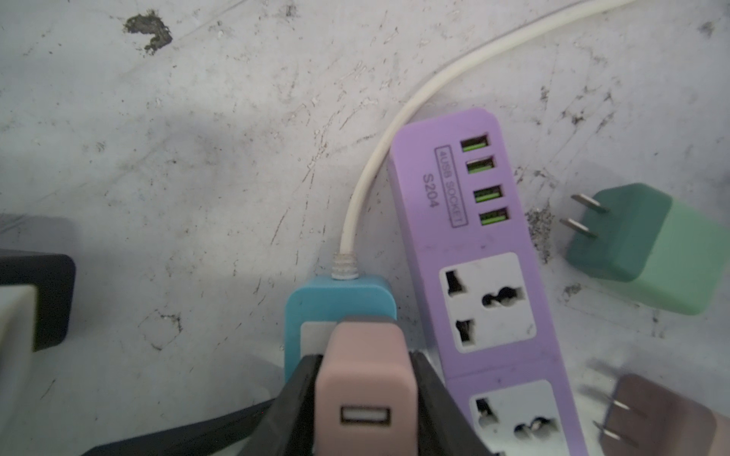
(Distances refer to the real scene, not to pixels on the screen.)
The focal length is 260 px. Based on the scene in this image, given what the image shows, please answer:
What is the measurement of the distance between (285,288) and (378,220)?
0.206ft

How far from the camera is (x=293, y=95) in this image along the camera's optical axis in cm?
15.2

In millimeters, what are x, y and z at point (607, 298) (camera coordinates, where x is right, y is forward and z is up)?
(129, 135, -38)

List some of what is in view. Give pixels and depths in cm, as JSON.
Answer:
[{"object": "brownish plug", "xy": [664, 418], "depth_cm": 10.9}, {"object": "loose green plug", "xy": [651, 244], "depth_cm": 11.0}, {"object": "purple socket strip", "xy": [486, 236], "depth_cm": 11.0}, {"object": "pink plug", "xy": [365, 367], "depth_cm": 6.5}, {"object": "blue socket strip", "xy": [339, 295], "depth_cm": 11.1}]

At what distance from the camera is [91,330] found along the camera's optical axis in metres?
0.147

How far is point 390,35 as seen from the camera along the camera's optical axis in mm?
152

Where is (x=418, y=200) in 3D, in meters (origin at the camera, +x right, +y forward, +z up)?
(0.025, 0.113, 0.008)

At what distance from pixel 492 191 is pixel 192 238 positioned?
0.524ft

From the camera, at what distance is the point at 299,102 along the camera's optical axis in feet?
0.496

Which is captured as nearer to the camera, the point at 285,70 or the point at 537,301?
the point at 537,301

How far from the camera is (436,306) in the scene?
4.27 inches

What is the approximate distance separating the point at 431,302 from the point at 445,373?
0.090 feet

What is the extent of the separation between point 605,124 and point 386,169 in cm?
12.2

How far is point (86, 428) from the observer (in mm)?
143

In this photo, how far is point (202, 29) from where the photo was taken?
158 millimetres

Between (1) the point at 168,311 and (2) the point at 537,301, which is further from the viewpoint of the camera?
(1) the point at 168,311

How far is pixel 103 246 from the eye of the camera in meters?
0.151
